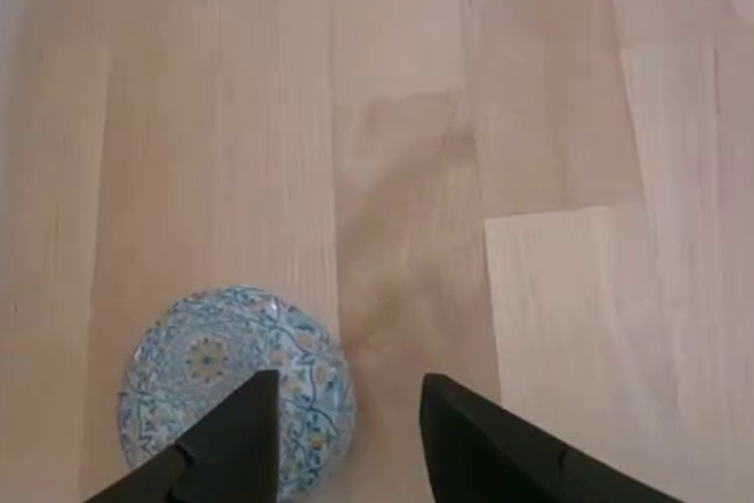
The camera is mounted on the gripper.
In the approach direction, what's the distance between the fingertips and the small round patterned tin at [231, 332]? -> Around 3.7 centimeters.
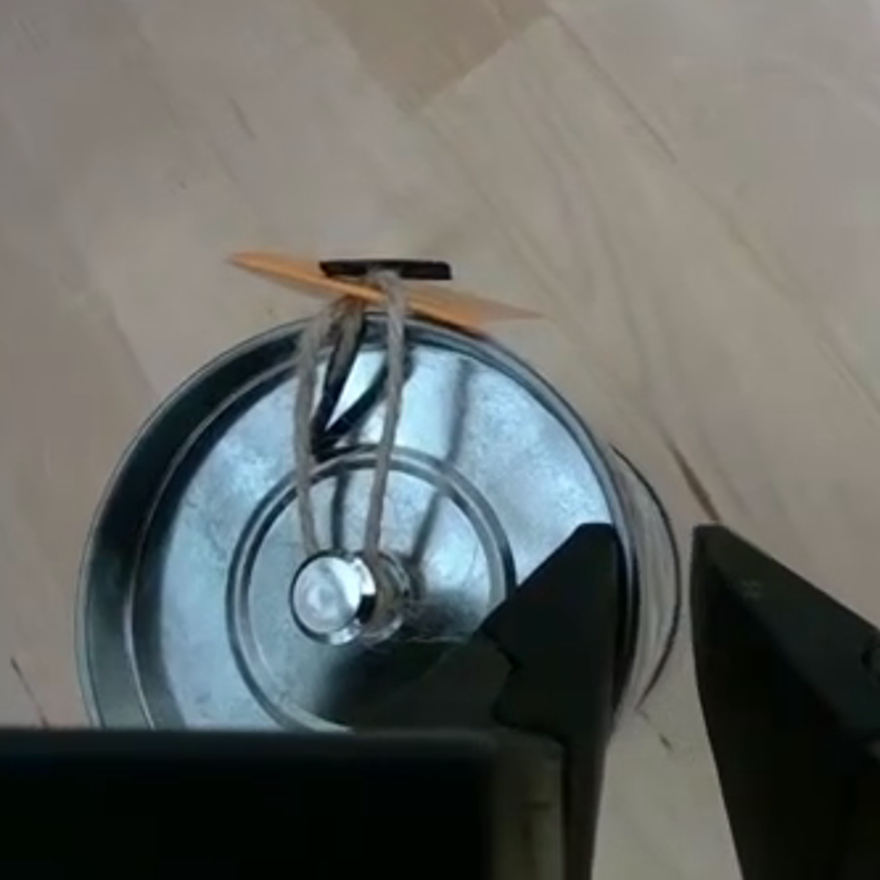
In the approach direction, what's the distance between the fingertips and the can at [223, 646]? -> Around 1.8 centimeters.
